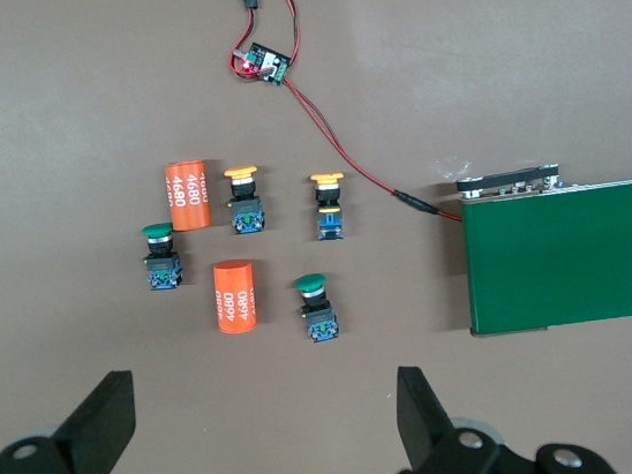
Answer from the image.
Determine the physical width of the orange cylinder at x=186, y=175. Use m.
0.045 meters.
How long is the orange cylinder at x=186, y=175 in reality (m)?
0.079 meters.
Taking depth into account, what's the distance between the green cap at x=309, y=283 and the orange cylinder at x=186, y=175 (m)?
0.194 meters.
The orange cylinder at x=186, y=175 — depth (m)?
0.516 meters.
